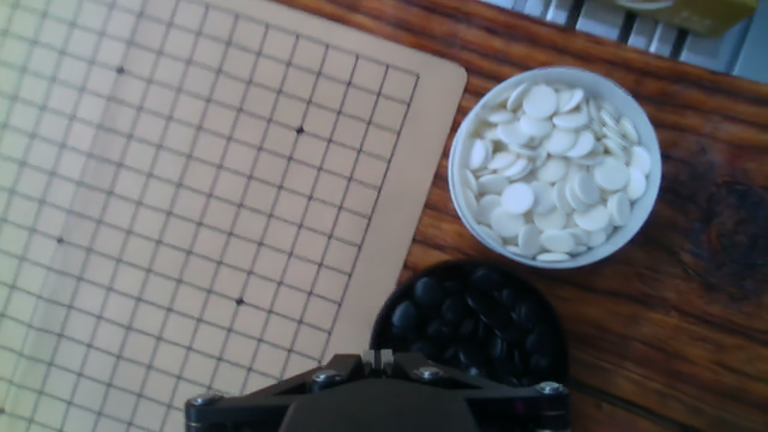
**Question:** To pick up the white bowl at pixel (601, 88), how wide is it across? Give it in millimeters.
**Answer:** 133

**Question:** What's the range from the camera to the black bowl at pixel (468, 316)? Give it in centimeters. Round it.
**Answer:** 35

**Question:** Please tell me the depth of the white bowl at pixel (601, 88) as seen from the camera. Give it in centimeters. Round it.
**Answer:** 35

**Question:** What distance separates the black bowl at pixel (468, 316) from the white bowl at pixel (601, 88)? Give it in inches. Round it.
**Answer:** 7

